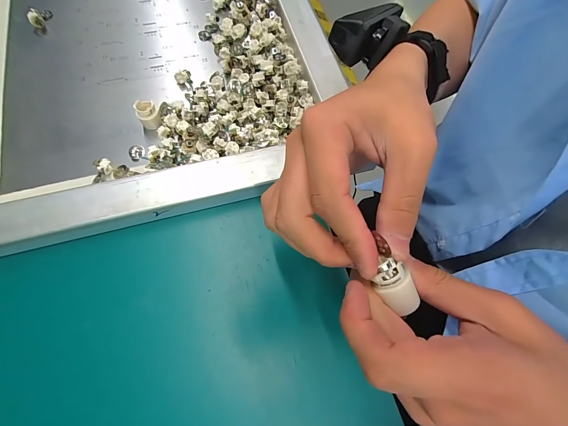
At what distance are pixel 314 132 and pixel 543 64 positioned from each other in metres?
0.18

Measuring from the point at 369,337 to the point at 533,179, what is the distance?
201 millimetres

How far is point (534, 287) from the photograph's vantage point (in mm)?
221

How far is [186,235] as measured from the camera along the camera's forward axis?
29.4 cm

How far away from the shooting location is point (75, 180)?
0.950ft

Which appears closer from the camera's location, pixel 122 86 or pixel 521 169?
pixel 521 169

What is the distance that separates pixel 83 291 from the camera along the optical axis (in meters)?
0.27

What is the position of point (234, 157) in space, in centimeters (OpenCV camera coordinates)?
(-4.6, -5.2, 28.2)

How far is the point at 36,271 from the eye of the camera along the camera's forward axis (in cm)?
25.7

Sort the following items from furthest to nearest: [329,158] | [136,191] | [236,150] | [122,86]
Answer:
[122,86] → [236,150] → [136,191] → [329,158]

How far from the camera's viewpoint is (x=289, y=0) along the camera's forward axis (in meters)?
0.37

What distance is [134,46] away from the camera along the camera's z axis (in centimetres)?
35.7

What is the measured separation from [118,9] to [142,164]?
0.772ft

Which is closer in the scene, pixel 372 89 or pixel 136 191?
pixel 372 89

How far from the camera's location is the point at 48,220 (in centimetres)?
24.8

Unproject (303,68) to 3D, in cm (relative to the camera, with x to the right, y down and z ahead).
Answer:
(2.2, -16.4, 34.2)

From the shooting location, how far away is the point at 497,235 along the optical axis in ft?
0.80

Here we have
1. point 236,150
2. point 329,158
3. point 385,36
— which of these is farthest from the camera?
point 236,150

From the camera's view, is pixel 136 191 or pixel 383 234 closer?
pixel 383 234

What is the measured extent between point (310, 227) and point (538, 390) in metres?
0.12

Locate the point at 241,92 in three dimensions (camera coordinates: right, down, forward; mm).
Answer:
(-45, -128, 320)

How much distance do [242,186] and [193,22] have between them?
0.831 ft
